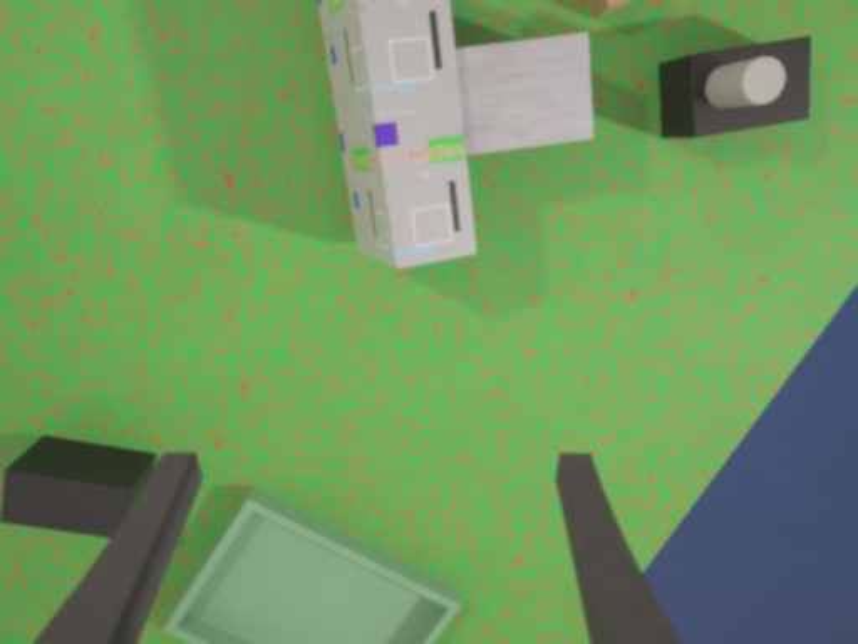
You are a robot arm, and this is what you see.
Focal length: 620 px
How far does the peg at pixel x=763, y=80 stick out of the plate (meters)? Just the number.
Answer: 0.036
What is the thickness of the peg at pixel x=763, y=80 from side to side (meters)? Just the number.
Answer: 0.022
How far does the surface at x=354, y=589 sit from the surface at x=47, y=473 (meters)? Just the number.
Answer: 0.221
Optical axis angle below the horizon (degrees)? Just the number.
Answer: 73
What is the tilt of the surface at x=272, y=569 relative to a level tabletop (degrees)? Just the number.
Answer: 0
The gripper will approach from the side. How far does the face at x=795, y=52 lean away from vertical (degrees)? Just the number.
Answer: 90
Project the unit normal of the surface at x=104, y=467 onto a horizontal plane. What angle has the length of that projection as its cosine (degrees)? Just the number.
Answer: 0
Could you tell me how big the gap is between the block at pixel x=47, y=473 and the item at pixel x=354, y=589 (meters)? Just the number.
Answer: 0.055
